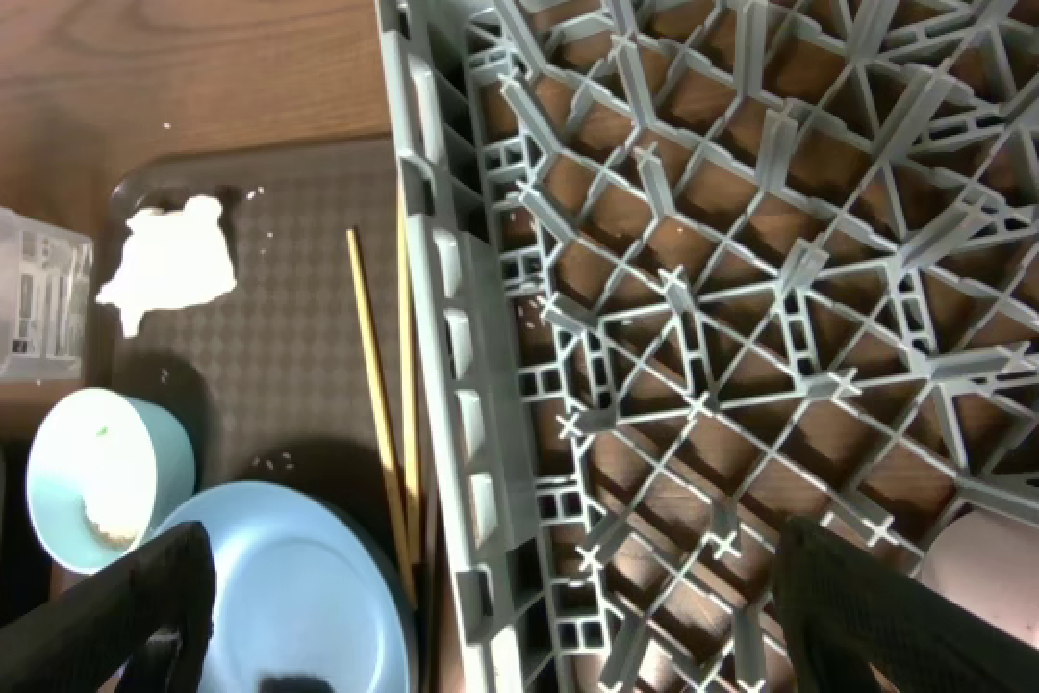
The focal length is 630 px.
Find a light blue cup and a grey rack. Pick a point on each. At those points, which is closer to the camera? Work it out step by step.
Light blue cup: at (95, 416), depth ≈ 42.9 cm
Grey rack: at (962, 126), depth ≈ 28.7 cm
Comparison: 28.7 < 42.9
Closer to the camera: grey rack
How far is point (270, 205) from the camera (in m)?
0.436
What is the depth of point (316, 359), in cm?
41.1
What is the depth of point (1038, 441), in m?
0.269
